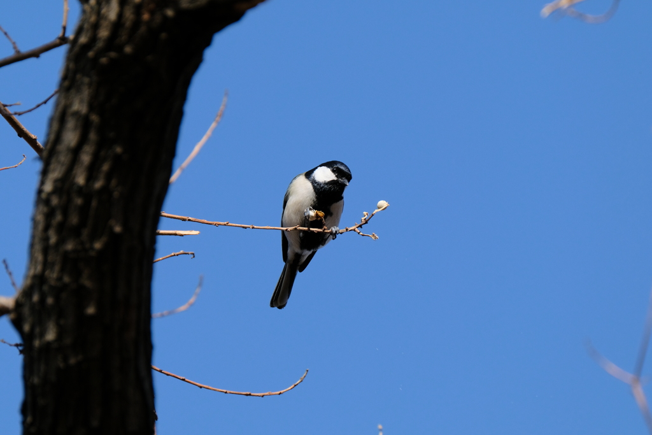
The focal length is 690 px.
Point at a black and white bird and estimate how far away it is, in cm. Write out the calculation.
Position in the image: (307, 215)
Edge pixels: (276, 306), (333, 160)
Span in pixels = sqrt((333 - 276)^2 + (306 - 160)^2) = 157 px
Actual span ≈ 14.7 cm
Depth = focal length * actual span / span in pixels = 690 * 14.7 / 157 = 64.6 cm
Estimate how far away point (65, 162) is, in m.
0.31
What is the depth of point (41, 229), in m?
0.32
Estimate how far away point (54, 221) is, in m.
0.32
